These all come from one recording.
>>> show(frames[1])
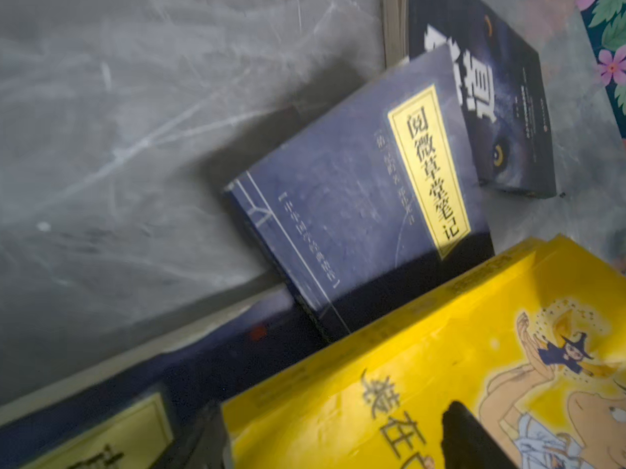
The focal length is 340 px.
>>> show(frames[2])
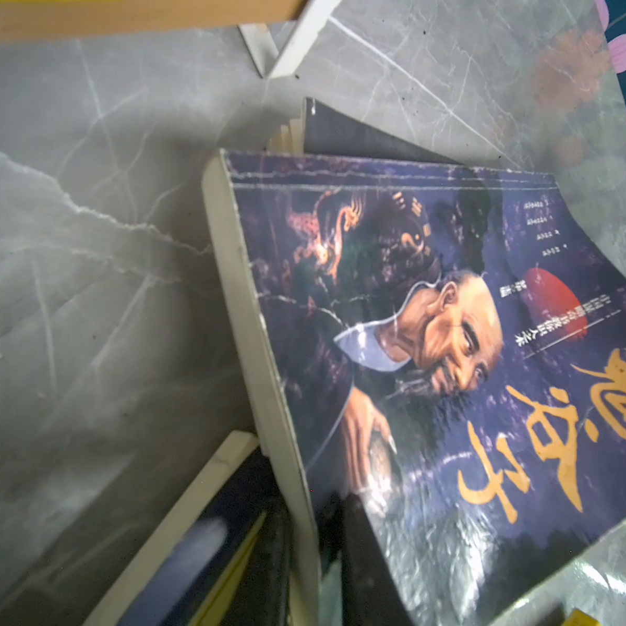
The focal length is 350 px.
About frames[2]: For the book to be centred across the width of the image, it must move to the left.
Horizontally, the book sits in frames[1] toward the right.
